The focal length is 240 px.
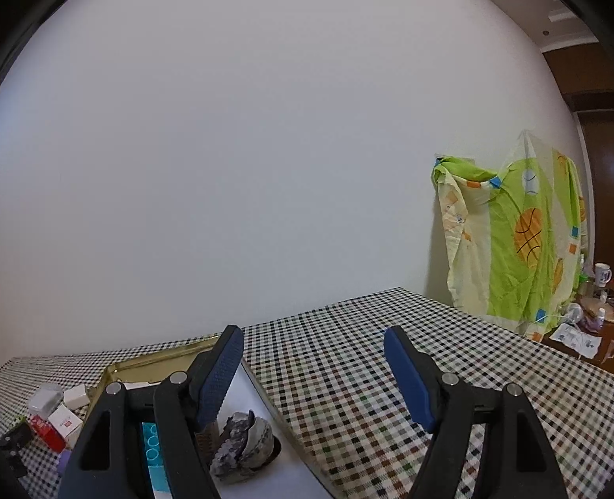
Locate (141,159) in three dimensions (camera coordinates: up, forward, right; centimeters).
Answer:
(16.7, 34.7, -30.1)

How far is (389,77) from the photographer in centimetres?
45.3

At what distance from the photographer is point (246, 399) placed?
220mm

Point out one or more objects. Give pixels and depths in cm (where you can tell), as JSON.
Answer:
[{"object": "tabletop", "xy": [349, 368], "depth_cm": 27.1}, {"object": "white mug", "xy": [603, 274]}, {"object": "plain pale wall", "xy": [271, 171], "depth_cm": 41.9}]

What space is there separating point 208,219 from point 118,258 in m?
0.200

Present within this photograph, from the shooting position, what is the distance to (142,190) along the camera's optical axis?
1.174 feet

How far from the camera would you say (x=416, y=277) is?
54.2cm

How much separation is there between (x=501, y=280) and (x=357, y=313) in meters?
0.393

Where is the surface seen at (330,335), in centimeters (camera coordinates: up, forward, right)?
(-13.4, 36.5, 3.6)

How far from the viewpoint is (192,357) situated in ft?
0.919

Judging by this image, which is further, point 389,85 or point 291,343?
point 389,85

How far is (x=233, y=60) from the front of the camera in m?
0.358

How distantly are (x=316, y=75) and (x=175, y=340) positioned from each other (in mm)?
605

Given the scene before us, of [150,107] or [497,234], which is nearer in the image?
[150,107]

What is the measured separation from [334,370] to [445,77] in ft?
2.616

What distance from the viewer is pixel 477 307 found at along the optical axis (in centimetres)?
46.8

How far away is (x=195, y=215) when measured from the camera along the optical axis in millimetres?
394

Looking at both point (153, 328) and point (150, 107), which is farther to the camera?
point (153, 328)
